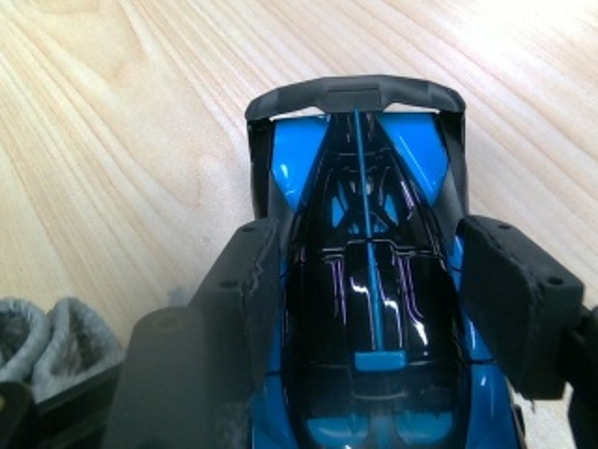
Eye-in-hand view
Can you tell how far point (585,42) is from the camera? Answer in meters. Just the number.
0.175

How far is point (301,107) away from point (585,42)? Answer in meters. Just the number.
0.152

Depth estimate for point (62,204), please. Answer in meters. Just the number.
0.159

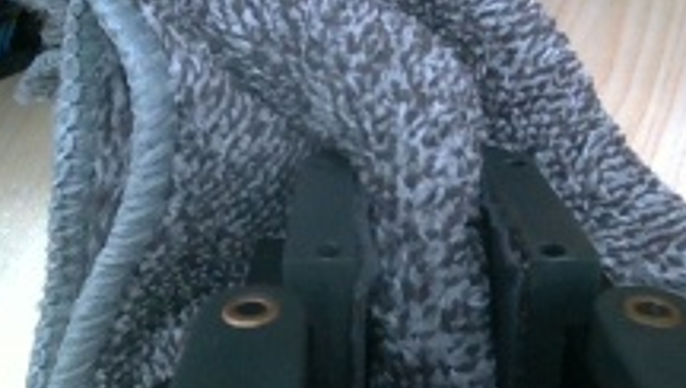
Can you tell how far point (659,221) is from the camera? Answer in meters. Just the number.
0.095

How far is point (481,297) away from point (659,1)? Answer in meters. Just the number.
0.154

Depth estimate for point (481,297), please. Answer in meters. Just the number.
0.077

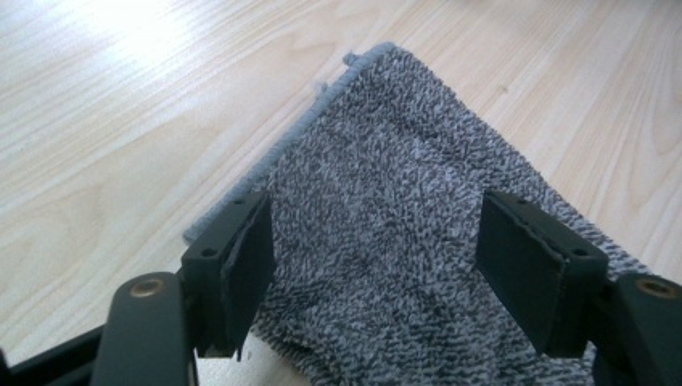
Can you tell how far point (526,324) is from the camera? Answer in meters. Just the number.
0.075

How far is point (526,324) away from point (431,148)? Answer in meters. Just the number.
0.076

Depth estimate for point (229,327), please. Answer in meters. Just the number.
0.067

